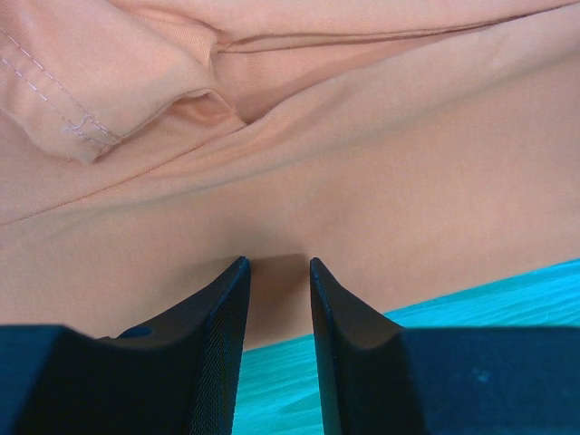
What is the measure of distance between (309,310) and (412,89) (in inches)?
4.23

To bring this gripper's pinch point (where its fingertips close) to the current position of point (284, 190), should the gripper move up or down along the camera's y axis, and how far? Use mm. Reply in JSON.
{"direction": "up", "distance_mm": 32}

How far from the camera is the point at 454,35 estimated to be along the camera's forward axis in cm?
14.4

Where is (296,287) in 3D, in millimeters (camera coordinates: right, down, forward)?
(2, 31, 165)

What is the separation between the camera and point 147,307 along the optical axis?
15.7cm

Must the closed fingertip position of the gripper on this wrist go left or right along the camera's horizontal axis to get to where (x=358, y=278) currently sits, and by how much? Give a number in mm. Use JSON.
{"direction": "right", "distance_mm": 37}

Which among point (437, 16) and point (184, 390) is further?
point (437, 16)

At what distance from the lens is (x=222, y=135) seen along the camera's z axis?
14.1 cm

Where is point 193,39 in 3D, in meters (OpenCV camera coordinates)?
(-0.035, -0.065, 0.125)

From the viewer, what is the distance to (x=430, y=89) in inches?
5.72

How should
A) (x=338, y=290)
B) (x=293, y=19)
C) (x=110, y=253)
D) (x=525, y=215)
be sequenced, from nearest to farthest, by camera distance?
1. (x=338, y=290)
2. (x=293, y=19)
3. (x=110, y=253)
4. (x=525, y=215)

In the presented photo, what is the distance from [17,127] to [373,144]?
142 millimetres

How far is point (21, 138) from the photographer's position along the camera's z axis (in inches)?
5.28

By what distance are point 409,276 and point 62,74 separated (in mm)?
164

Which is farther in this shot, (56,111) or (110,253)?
(110,253)

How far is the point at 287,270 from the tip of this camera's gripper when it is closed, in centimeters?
1.4

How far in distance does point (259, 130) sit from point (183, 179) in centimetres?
3.7

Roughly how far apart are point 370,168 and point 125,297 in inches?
4.82

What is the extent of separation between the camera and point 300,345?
171 mm

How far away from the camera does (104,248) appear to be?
0.151 meters

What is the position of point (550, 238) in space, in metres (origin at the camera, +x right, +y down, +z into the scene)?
(0.133, 0.009, 0.180)

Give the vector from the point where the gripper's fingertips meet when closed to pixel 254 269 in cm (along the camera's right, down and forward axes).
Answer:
(-1.1, 0.3, 1.1)

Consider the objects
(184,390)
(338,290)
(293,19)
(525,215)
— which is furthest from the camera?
(525,215)

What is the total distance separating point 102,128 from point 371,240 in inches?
4.67

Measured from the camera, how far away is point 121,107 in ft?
0.406

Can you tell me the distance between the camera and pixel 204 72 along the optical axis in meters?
0.127

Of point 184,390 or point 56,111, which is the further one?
point 56,111
